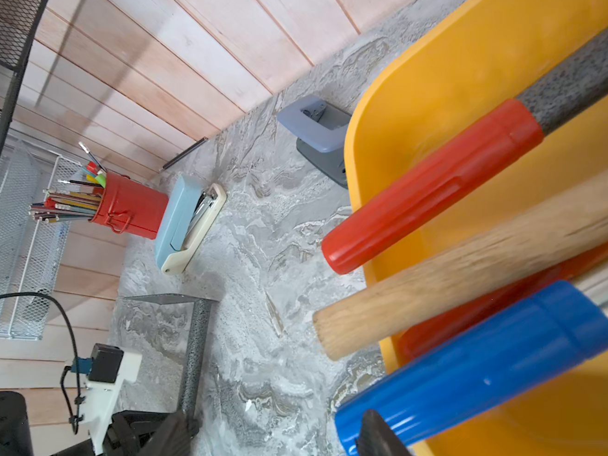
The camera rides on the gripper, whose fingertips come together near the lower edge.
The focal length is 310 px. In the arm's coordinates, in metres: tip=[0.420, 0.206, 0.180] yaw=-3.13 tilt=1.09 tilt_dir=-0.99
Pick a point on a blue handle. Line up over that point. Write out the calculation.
Blue handle: at (472, 378)
Going straight down, the gripper lands at: (456, 409)
Error right in the image ≈ 0.038 m
Error up in the image ≈ 0.015 m
Image right, in the arm's axes = (cos(yaw), sin(yaw)) = (cos(-3.13), sin(-3.13)) = (-1.000, -0.012)
Image up, in the arm's axes = (-sin(yaw), cos(yaw)) = (0.012, -1.000)
Move = error right × image right + error up × image up = 0.038 × (-1.000, -0.012) + 0.015 × (0.012, -1.000) = (-0.038, -0.015) m
Target = tip + move = (0.420, 0.206) + (-0.038, -0.015) = (0.382, 0.191) m
Distance to move = √((-0.038)² + (-0.015)²) = 0.041 m
Lined up already (within 0.02 m)? 0.041 ≥ 0.02, so no
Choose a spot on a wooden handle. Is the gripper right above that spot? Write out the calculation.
Wooden handle: at (520, 248)
Going straight down, the gripper lands at: (456, 409)
Error right in the image ≈ 0.063 m
Error up in the image ≈ 0.059 m
Image right, in the arm's axes = (cos(yaw), sin(yaw)) = (cos(-3.13), sin(-3.13)) = (-1.000, -0.012)
Image up, in the arm's axes = (-sin(yaw), cos(yaw)) = (0.012, -1.000)
Move = error right × image right + error up × image up = 0.063 × (-1.000, -0.012) + 0.059 × (0.012, -1.000) = (-0.062, -0.060) m
Target = tip + move = (0.420, 0.206) + (-0.062, -0.060) = (0.358, 0.146) m
Distance to move = √((-0.062)² + (-0.060)²) = 0.086 m
Lined up (within 0.02 m)? 0.086 ≥ 0.02, so no
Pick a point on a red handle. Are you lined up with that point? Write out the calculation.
Red handle: at (429, 185)
Going straight down, the gripper lands at: (456, 409)
Error right in the image ≈ 0.036 m (as if seen from straight overhead; perspective puts the point's pixel left of the landing spot)
Error up in the image ≈ 0.097 m
Image right, in the arm's axes = (cos(yaw), sin(yaw)) = (cos(-3.13), sin(-3.13)) = (-1.000, -0.012)
Image up, in the arm's axes = (-sin(yaw), cos(yaw)) = (0.012, -1.000)
Move = error right × image right + error up × image up = 0.036 × (-1.000, -0.012) + 0.097 × (0.012, -1.000) = (-0.035, -0.097) m
Target = tip + move = (0.420, 0.206) + (-0.035, -0.097) = (0.385, 0.109) m
Distance to move = √((-0.035)² + (-0.097)²) = 0.103 m
Lined up (within 0.02 m)? 0.103 ≥ 0.02, so no
